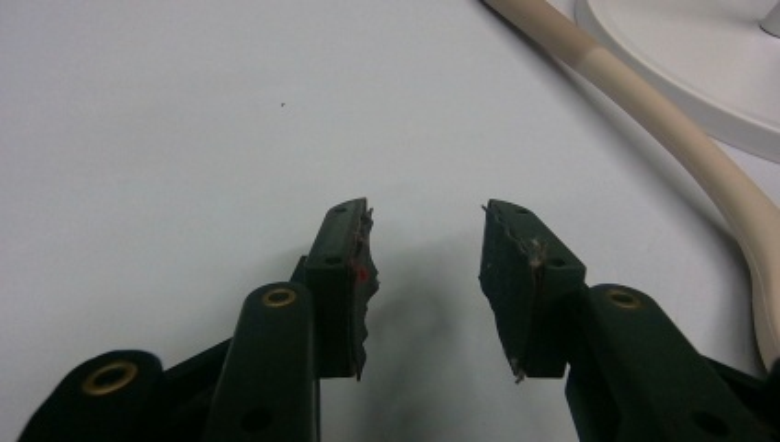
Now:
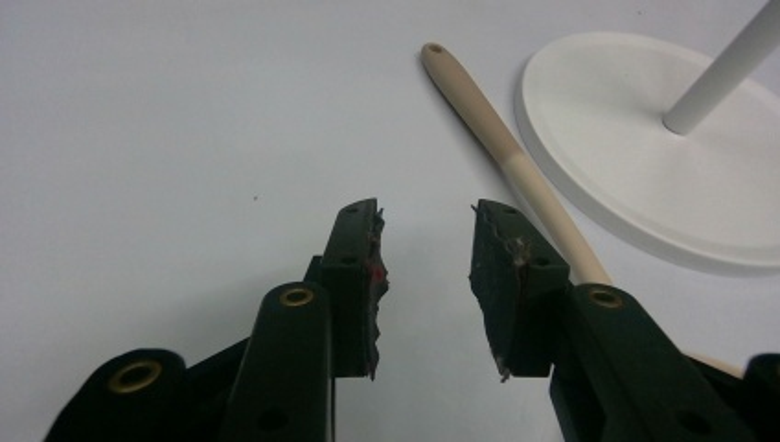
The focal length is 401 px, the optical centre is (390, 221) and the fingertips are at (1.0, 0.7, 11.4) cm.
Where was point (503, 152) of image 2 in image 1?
[576, 49]
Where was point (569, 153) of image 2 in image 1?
[653, 56]
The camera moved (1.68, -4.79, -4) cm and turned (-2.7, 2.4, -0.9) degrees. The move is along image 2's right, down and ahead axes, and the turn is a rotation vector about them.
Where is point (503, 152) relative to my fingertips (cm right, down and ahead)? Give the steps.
Match in image 1: (576, 49)
Lens distortion: small
Corrected for the turn = (576, 49) rotated by (2.7, -2.4, 0.9) degrees = (562, 32)
Disparity in y = 32 - 152 = -120 px
Pixels from centre = 32 - 221 = -189 px
Depth = (focal length * move down - pixels from centre * move ahead) / disparity = (401 * (-4.79) - (-189) * (-4)) / (-120) = (-1920.79 - 756) / (-120) = -2676.79 / (-120) = 22.3 cm
Right of the camera = (x - centre x) * depth / focal length = (503 - 390) * 22.3 / 401 = 6.3 cm
Down from the camera = (y - centre y) * depth / focal length = (152 - 221) * 22.3 / 401 = -3.8 cm
Offset = (right, down, depth) - fingertips = (6.3, -3.8, 22.3) - (1.0, 0.7, 11.4) = (5.3, -4.5, 10.9) cm
Between the fingers? no
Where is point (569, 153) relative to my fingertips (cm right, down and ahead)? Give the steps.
Match in image 1: (653, 56)
Lens distortion: small
Corrected for the turn = (653, 56) rotated by (2.7, -2.4, 0.9) degrees = (637, 42)
Disparity in y = 42 - 153 = -111 px
Pixels from centre = 42 - 221 = -179 px
Depth = (focal length * move down - pixels from centre * move ahead) / disparity = (401 * (-4.79) - (-179) * (-4)) / (-111) = (-1920.79 - 716) / (-111) = -2636.79 / (-111) = 23.8 cm
Right of the camera = (x - centre x) * depth / focal length = (569 - 390) * 23.8 / 401 = 10.6 cm
Down from the camera = (y - centre y) * depth / focal length = (153 - 221) * 23.8 / 401 = -4.0 cm
Offset = (right, down, depth) - fingertips = (10.6, -4.0, 23.8) - (1.0, 0.7, 11.4) = (9.6, -4.7, 12.4) cm
Between the fingers? no
